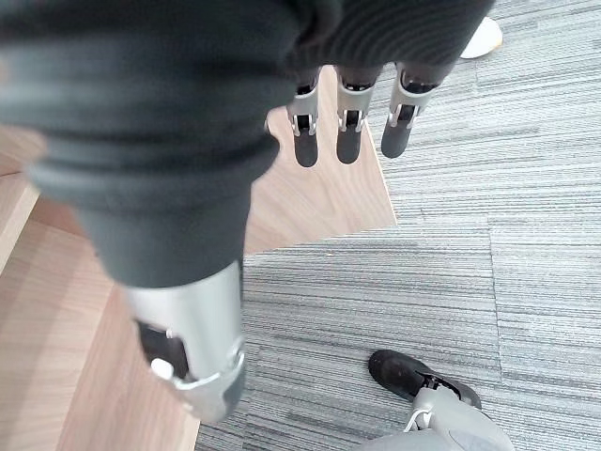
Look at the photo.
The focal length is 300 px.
* **depth at the point at (469, 32):** 0.075 m
* **further back: the point at (466, 19) or the point at (567, 427):** The point at (567, 427)
* **camera-nearest of the point at (506, 249) and the point at (480, 120):** The point at (506, 249)
* **true distance the point at (506, 249) to the point at (567, 427):** 0.290 m
* **the point at (413, 349) observed depth:** 0.550 m
* **the point at (382, 384) depth from viewpoint:** 0.529 m
